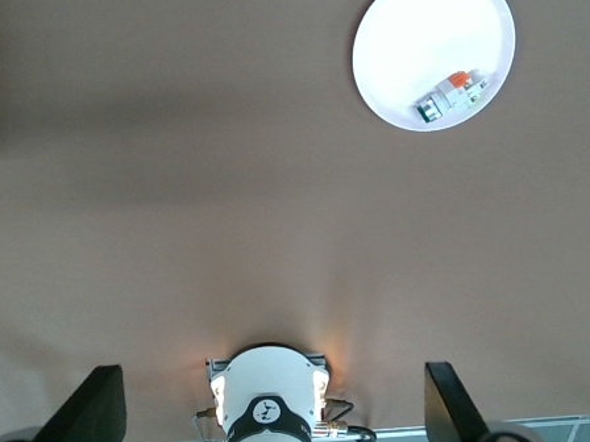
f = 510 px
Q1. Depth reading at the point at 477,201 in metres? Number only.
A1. 0.682

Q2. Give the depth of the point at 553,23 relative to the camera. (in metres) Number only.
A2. 0.558

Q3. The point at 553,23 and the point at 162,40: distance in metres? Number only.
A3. 0.443

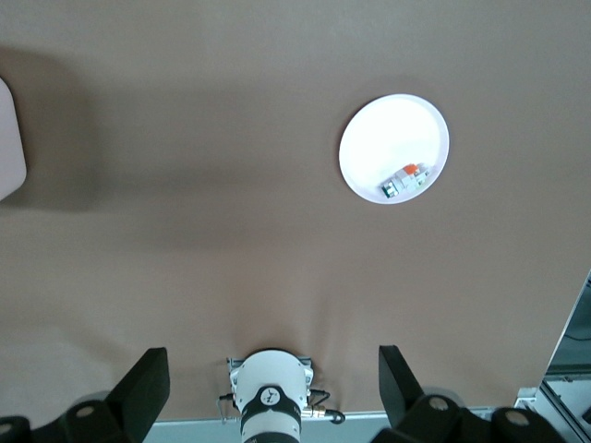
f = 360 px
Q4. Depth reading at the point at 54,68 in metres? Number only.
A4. 0.525

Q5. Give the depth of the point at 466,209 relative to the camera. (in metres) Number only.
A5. 0.664

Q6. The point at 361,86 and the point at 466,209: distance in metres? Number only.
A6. 0.304

